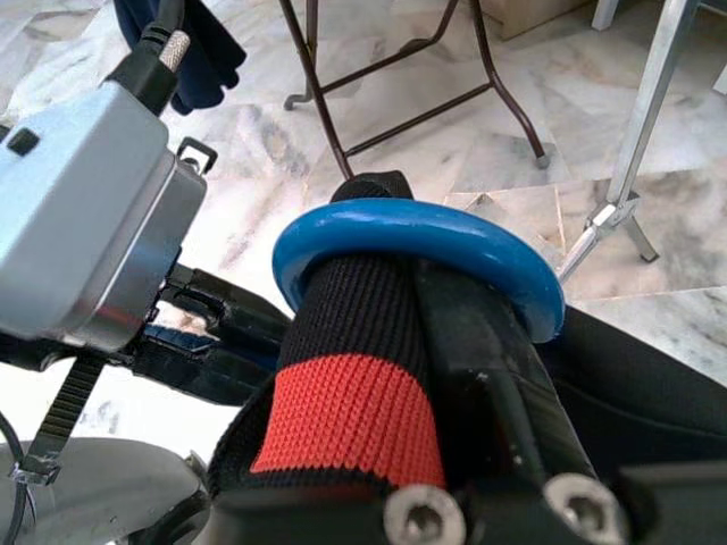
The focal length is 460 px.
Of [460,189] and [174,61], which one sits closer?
[174,61]

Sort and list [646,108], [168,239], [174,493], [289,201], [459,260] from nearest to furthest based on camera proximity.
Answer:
[459,260] < [168,239] < [174,493] < [646,108] < [289,201]

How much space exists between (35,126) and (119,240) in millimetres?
38

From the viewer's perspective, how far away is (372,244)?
0.067 m

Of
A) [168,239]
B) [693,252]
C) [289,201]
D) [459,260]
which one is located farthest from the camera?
[289,201]

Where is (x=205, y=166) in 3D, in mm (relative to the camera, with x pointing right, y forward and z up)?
(-51, 149, 33)

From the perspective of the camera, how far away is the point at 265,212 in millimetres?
1182

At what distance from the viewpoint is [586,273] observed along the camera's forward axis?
3.082ft

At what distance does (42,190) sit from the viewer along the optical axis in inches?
3.33

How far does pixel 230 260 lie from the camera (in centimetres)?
111.7

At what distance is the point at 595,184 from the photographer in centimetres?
104.2

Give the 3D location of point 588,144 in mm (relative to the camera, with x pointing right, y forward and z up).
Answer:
(545, 1106, 294)

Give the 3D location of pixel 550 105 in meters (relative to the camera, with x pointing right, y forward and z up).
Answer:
(0.489, 1.199, 0.422)

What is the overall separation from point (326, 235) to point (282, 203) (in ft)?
3.762

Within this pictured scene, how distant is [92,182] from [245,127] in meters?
1.382

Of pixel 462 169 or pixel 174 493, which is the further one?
pixel 462 169

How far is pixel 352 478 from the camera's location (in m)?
0.062

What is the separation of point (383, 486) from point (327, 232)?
3.7cm

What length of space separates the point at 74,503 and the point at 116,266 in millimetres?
288

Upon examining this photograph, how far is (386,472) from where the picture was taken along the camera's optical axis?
0.209 ft

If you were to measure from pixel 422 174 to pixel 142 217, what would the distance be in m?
1.076

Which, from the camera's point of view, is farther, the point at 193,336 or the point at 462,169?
the point at 462,169

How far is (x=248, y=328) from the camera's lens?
0.155 metres
